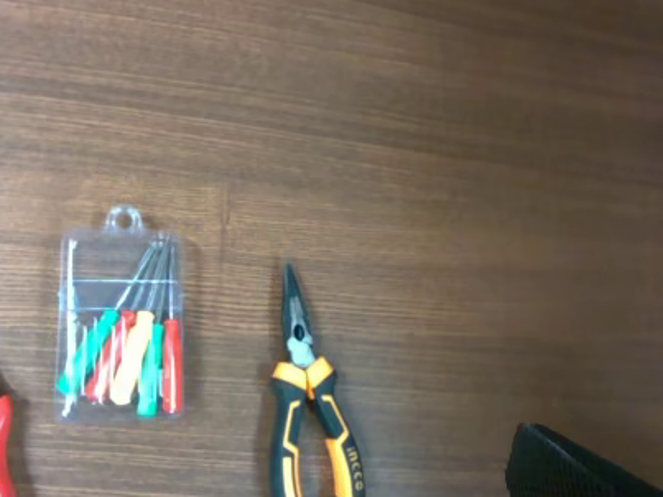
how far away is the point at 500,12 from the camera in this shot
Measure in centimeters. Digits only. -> 47.8
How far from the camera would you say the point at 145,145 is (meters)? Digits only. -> 0.344
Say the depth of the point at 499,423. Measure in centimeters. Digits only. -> 38.6
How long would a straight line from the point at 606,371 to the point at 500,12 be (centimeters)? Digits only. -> 30.2
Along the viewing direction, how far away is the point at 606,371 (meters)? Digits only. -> 0.427
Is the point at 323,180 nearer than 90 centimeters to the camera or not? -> Yes
